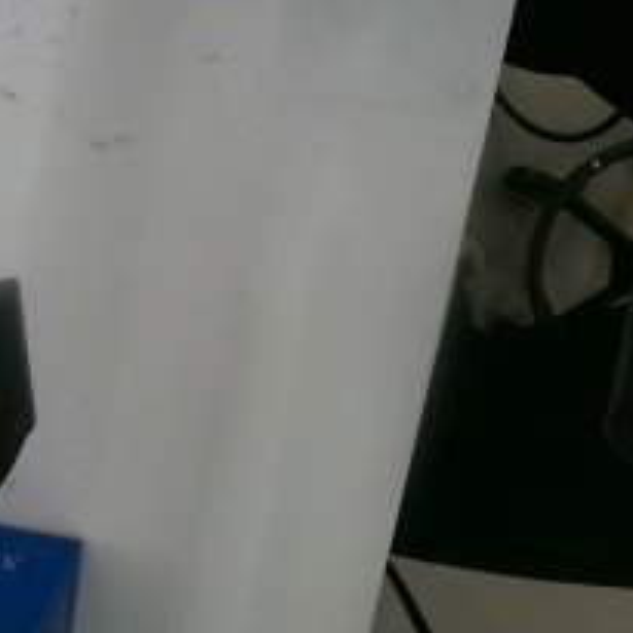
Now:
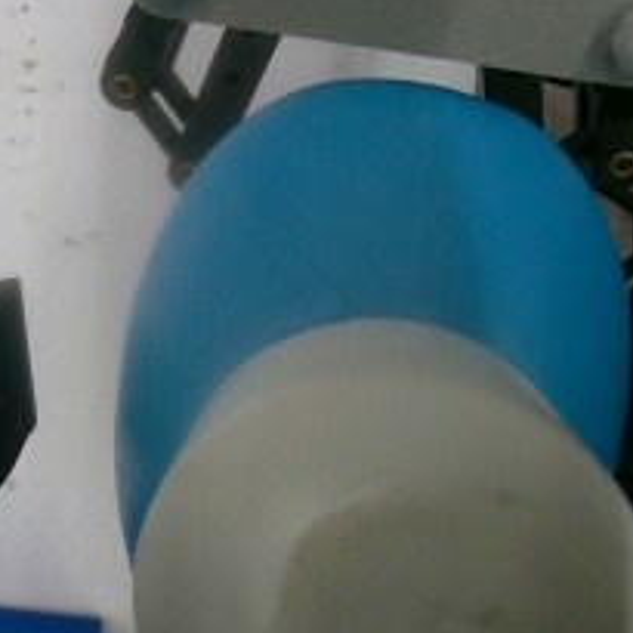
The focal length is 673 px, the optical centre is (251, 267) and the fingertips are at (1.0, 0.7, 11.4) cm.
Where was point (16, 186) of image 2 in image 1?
[51, 84]
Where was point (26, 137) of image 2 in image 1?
[67, 35]
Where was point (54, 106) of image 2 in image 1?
[98, 8]
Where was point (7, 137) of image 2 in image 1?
[48, 33]
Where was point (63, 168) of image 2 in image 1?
[101, 70]
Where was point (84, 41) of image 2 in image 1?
out of view
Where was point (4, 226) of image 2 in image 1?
[34, 123]
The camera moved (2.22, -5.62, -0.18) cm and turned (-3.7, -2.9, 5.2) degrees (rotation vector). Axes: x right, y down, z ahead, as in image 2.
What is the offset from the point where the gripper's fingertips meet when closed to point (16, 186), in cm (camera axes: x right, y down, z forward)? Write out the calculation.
Match in image 1: (51, 84)
Lens distortion: small
With the camera's turn undone = (51, 84) rotated by (3.7, 2.9, -5.2) degrees = (66, 57)
Parallax in y = 57 − 186 = -129 px
Pixels from centre = 57 − 267 = -210 px
Depth = (focal length × move down − pixels from centre × move ahead) / parallax = (673 × (-5.62) − (-210) × (-0.18)) / (-129) = (-3782.26 − 37.8) / (-129) = -3820.06 / (-129) = 29.6 cm
Right of the camera = (x − centre x) × depth / focal length = (16 − 251) × 29.6 / 673 = -10.3 cm
Down from the camera = (y − centre y) × depth / focal length = (186 − 267) × 29.6 / 673 = -3.6 cm
From the fingertips = (right, down, depth) − fingertips = (-10.3, -3.6, 29.6) − (1.0, 0.7, 11.4) = (-11.3, -4.3, 18.2) cm
Between the fingers? no
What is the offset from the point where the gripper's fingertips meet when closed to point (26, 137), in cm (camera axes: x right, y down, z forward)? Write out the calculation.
Match in image 1: (67, 35)
Lens distortion: small
With the camera's turn undone = (67, 35) rotated by (3.7, 2.9, -5.2) degrees = (77, 5)
Parallax in y = 5 − 137 = -132 px
Pixels from centre = 5 − 267 = -262 px
Depth = (focal length × move down − pixels from centre × move ahead) / parallax = (673 × (-5.62) − (-262) × (-0.18)) / (-132) = (-3782.26 − 47.16) / (-132) = -3829.42 / (-132) = 29.0 cm
Right of the camera = (x − centre x) × depth / focal length = (26 − 251) × 29.0 / 673 = -9.7 cm
Down from the camera = (y − centre y) × depth / focal length = (137 − 267) × 29.0 / 673 = -5.6 cm
From the fingertips = (right, down, depth) − fingertips = (-9.7, -5.6, 29.0) − (1.0, 0.7, 11.4) = (-10.7, -6.3, 17.6) cm
Between the fingers? no
